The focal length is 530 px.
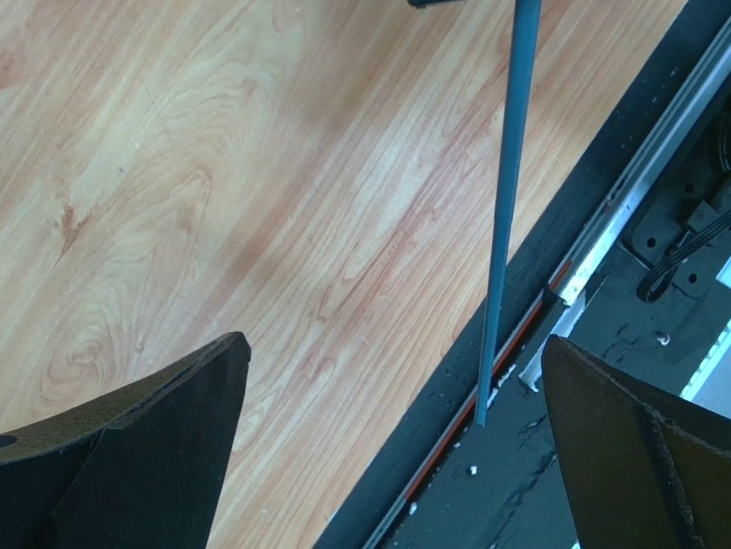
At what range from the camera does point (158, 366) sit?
282 mm

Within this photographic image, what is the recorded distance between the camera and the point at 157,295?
0.276 m

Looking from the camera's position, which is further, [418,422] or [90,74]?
[418,422]

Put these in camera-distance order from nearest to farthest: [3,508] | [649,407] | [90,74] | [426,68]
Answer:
[3,508], [649,407], [90,74], [426,68]

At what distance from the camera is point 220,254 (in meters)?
0.277

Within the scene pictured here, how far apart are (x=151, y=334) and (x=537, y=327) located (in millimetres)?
220

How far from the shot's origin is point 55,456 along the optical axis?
0.228 feet

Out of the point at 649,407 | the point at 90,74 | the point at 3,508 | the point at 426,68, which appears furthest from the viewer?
the point at 426,68

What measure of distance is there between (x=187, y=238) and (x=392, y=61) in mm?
140

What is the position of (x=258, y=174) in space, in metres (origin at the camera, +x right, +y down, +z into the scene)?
(-0.055, -0.051, 0.274)

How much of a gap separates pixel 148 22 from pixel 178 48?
17 mm

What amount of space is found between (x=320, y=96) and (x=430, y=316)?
13.4 centimetres

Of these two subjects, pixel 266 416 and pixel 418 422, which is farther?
pixel 418 422

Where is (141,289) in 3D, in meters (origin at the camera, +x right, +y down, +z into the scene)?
(-0.114, 0.008, 0.274)

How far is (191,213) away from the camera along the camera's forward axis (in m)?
0.272

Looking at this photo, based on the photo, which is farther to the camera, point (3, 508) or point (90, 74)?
point (90, 74)

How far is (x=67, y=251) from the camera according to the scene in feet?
0.870

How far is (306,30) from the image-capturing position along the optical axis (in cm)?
26.6

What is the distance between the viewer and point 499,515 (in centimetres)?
32.8

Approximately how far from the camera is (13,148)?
25.4 centimetres

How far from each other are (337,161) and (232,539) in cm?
22.4

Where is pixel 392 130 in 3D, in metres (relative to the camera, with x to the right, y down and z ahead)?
(0.015, -0.077, 0.281)

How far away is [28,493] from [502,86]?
28.3 cm
